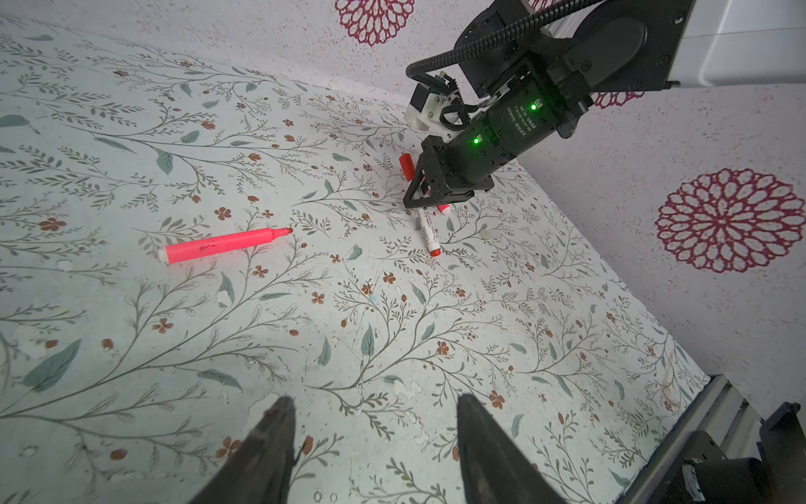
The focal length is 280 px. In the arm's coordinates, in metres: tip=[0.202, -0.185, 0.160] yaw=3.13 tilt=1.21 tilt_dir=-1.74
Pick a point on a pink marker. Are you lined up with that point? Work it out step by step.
Pink marker: pixel (197, 249)
Where the gripper would land if lowered straight down: (292, 465)
Gap right in the image ≈ -0.115 m
Gap up in the image ≈ 0.149 m
Image right, in the arm's axes = (cos(yaw), sin(yaw)) = (cos(3.13), sin(3.13)) = (-1.000, 0.012)
Image up, in the arm's axes = (-sin(yaw), cos(yaw)) = (-0.012, -1.000)
Move = gap right × image right + gap up × image up = -0.115 × (-1.000, 0.012) + 0.149 × (-0.012, -1.000) = (0.113, -0.150) m
Goal = tip + move = (0.202, -0.185) + (0.113, -0.150) = (0.315, -0.335) m
Distance to move = √(0.113² + (-0.150)²) = 0.188 m
Lined up (within 0.02 m)? 0.188 ≥ 0.02, so no
